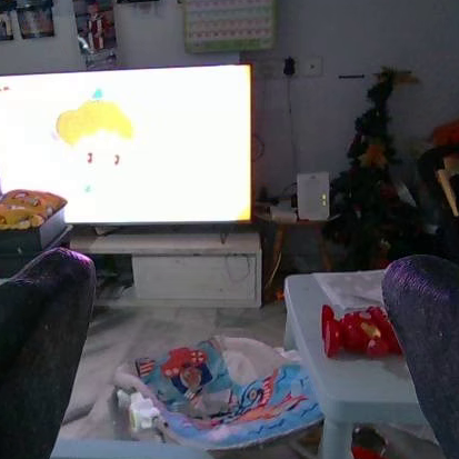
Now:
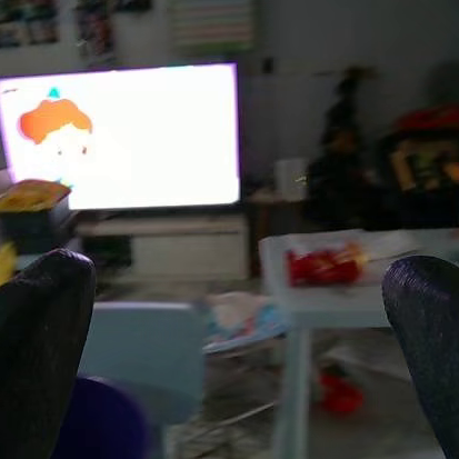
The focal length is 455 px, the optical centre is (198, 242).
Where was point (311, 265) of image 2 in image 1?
[353, 329]
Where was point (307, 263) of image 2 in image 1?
[348, 327]
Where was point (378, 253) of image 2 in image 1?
hidden
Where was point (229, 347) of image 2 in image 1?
[246, 438]
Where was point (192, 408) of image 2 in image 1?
out of view
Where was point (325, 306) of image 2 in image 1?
[375, 389]
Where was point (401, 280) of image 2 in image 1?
on the gripper
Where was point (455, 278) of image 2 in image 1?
on the gripper
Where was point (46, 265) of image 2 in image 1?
on the gripper
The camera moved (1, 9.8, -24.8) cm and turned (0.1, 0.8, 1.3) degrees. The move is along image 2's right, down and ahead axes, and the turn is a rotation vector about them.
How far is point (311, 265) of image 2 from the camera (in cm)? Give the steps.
In image 1: (353, 329)
Lens distortion: small
With the camera's turn undone = (353, 329) rotated by (-0.1, -0.8, -1.3) degrees = (348, 326)
Disparity in y = 326 − 265 = 61 px
Pixels from centre = 326 − 242 = 84 px
Depth = (focal length × move down − pixels from centre × move ahead) / disparity = (455 × 9.8 − 84 × (-24.8)) / 61 = (4459 − (-2083.2)) / 61 = 6542.2 / 61 = 107.2 cm
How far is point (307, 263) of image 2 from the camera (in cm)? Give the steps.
In image 1: (348, 327)
Lens distortion: small
With the camera's turn undone = (348, 327) rotated by (-0.1, -0.8, -1.3) degrees = (343, 324)
Disparity in y = 324 − 263 = 61 px
Pixels from centre = 324 − 242 = 82 px
Depth = (focal length × move down − pixels from centre × move ahead) / disparity = (455 × 9.8 − 82 × (-24.8)) / 61 = (4459 − (-2033.6)) / 61 = 6492.6 / 61 = 106.4 cm
